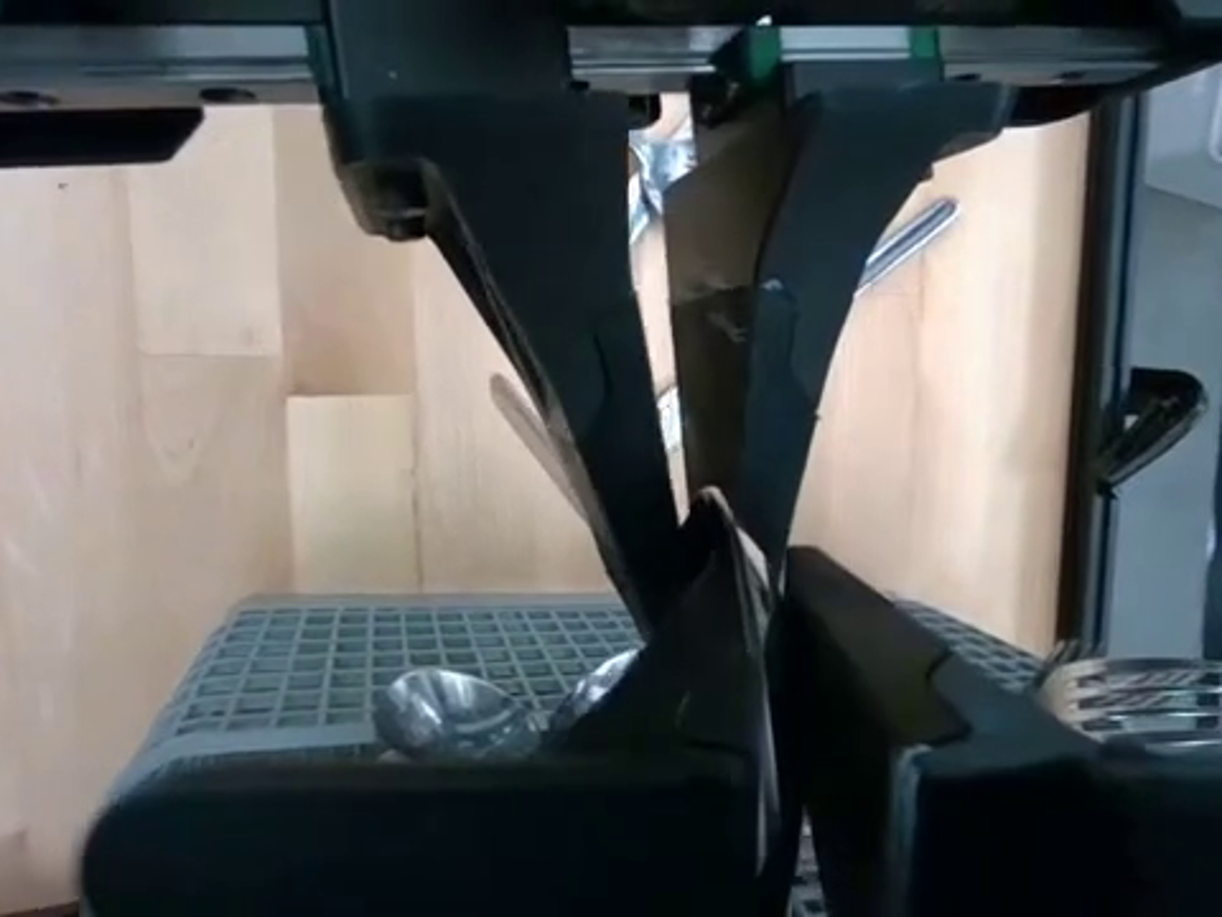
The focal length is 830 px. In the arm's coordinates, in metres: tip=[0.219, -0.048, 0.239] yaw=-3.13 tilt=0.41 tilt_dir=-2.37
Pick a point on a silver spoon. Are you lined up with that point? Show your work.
Silver spoon: at (449, 717)
Where the gripper would land: (530, 450)
Gap right in the picture ≈ -0.038 m
Gap up in the picture ≈ -0.060 m
Picture right, in the arm's axes = (cos(yaw), sin(yaw)) = (cos(-3.13), sin(-3.13)) = (-1.000, -0.012)
Picture up, in the arm's axes = (-sin(yaw), cos(yaw)) = (0.012, -1.000)
Move = gap right × picture right + gap up × picture up = -0.038 × (-1.000, -0.012) + (-0.060) × (0.012, -1.000) = (0.037, 0.060) m
New position = tip + move = (0.219, -0.048) + (0.037, 0.060) = (0.256, 0.012) m
Length of the move = √(0.037² + 0.060²) = 0.070 m
Lined up (within 0.02 m)? 0.070 ≥ 0.02, so no
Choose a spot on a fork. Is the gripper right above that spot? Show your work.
Fork: at (1151, 696)
Where the gripper would land: (530, 450)
Gap right in the picture ≈ 0.170 m
Gap up in the picture ≈ -0.068 m
Picture right, in the arm's axes = (cos(yaw), sin(yaw)) = (cos(-3.13), sin(-3.13)) = (-1.000, -0.012)
Picture up, in the arm's axes = (-sin(yaw), cos(yaw)) = (0.012, -1.000)
Move = gap right × picture right + gap up × picture up = 0.170 × (-1.000, -0.012) + (-0.068) × (0.012, -1.000) = (-0.171, 0.066) m
New position = tip + move = (0.219, -0.048) + (-0.171, 0.066) = (0.048, 0.018) m
Length of the move = √((-0.171)² + 0.066²) = 0.183 m
Lined up (within 0.02 m)? 0.183 ≥ 0.02, so no
